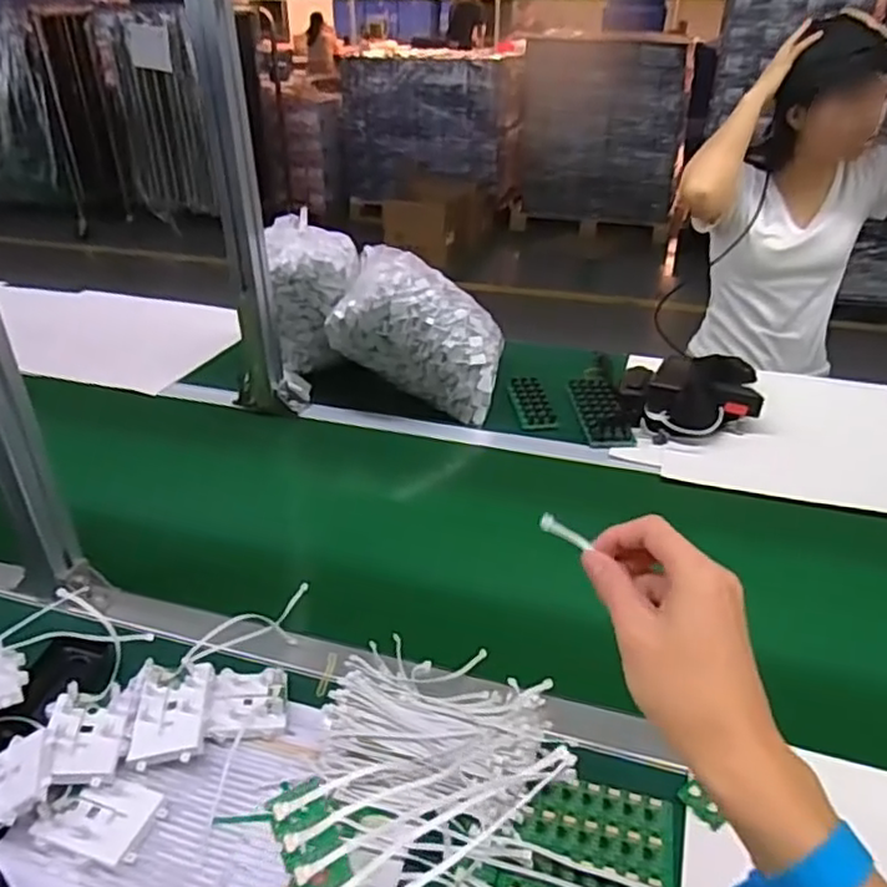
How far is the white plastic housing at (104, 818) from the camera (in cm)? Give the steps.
Edges: (32, 824), (133, 860)
Actual span ≈ 8.3 cm
Span in pixels = √((133 - 32)² + (860 - 824)²) = 107 px
Focal length ≈ 720 px
Distance from the camera = focal length × actual span / span in pixels = 720 × 8.3 / 107 = 55.9 cm
